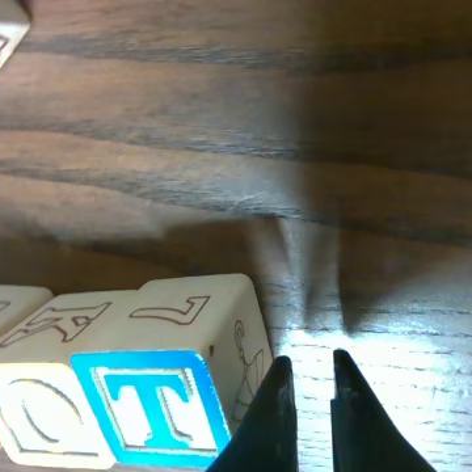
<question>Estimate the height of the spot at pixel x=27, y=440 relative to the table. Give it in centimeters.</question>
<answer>3.2 cm</answer>
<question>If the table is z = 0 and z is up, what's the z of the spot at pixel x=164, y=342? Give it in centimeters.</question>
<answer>2.8 cm</answer>
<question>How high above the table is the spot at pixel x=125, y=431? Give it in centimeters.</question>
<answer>3.2 cm</answer>
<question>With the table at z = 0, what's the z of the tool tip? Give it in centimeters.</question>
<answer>1.5 cm</answer>
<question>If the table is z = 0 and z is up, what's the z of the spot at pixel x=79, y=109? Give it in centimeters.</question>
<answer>0.0 cm</answer>
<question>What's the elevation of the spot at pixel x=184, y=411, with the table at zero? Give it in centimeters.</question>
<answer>3.1 cm</answer>
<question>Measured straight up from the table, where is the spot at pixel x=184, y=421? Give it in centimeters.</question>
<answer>3.1 cm</answer>
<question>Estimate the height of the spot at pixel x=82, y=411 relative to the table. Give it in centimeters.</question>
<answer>3.2 cm</answer>
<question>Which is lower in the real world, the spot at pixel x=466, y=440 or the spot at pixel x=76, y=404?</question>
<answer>the spot at pixel x=466, y=440</answer>
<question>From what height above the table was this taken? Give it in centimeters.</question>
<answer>8.8 cm</answer>
